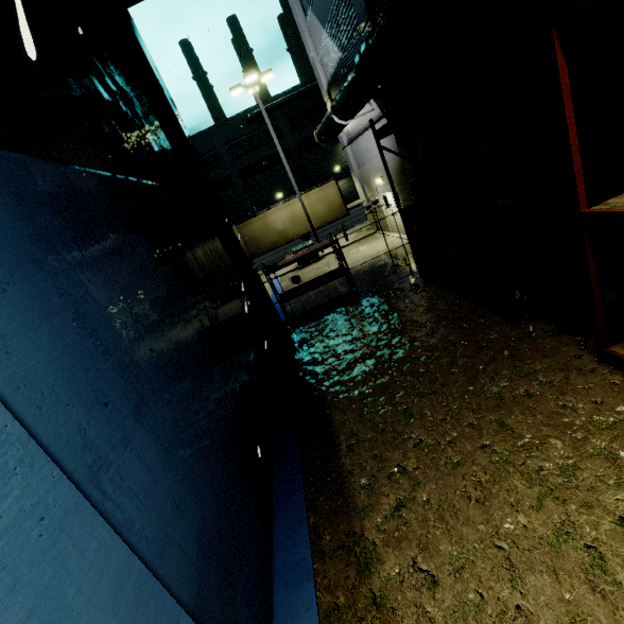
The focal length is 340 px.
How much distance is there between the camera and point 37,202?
2.86 meters

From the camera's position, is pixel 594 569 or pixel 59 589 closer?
pixel 59 589

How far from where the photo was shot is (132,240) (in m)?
4.29

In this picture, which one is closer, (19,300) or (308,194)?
(19,300)

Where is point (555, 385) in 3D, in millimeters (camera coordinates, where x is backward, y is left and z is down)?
(-4862, -3465, 1052)

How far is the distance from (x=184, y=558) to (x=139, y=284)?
2808mm

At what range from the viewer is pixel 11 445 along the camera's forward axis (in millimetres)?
1279

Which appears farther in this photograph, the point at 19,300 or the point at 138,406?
the point at 138,406

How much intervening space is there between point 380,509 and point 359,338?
4917mm

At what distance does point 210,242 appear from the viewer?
8.66 m

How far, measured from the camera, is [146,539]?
238 centimetres

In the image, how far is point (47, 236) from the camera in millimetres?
2784

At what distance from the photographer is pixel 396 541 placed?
3805 mm

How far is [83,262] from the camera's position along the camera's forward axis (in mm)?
3099

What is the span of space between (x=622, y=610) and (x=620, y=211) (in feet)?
12.1

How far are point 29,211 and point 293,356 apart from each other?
7.27 m

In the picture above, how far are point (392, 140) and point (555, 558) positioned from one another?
13.6 m

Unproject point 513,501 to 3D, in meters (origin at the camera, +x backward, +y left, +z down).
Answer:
(-3.69, -2.19, 2.06)

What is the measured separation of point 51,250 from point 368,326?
745 centimetres

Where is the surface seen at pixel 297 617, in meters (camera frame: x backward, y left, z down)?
(-3.47, 0.15, 3.16)

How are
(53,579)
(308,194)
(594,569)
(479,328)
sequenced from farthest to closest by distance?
(308,194) → (479,328) → (594,569) → (53,579)

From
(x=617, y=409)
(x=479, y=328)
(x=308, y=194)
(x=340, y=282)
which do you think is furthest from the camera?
(x=308, y=194)

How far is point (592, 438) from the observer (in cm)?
396
